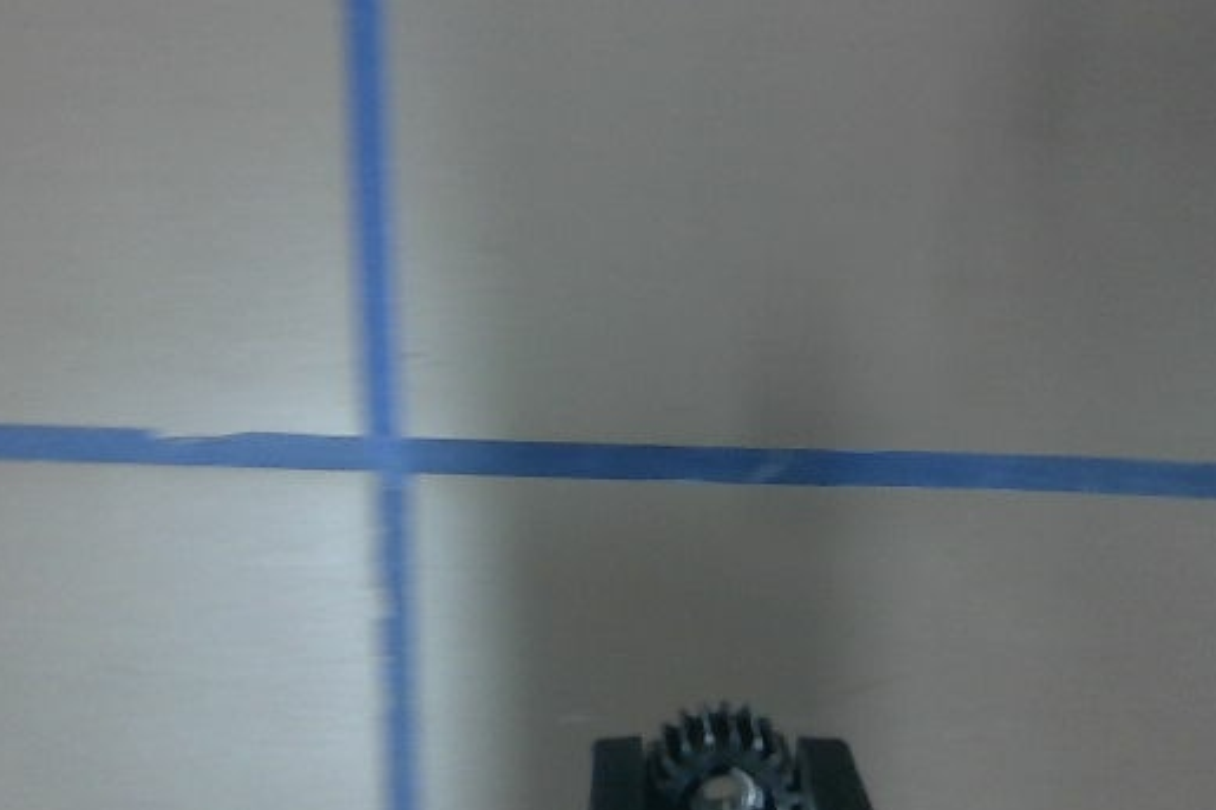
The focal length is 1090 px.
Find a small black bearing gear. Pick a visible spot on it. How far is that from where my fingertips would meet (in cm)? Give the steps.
Where the fingertips would meet: pixel (719, 808), depth ≈ 16.0 cm
Small black bearing gear: pixel (726, 801), depth ≈ 13.9 cm
Forward = object depth − fingertip depth = 13.9 − 16.0 = -2.1 cm
Right of the fingertips ≈ -0.1 cm
Down from the fingertips ≈ -0.8 cm
Total distance = √(forward² + right² + down²) = √((-2.1)² + (-0.1)² + (-0.8)²) = 2.2 cm
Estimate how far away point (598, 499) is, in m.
0.295
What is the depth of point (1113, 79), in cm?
27.9
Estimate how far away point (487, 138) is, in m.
0.283
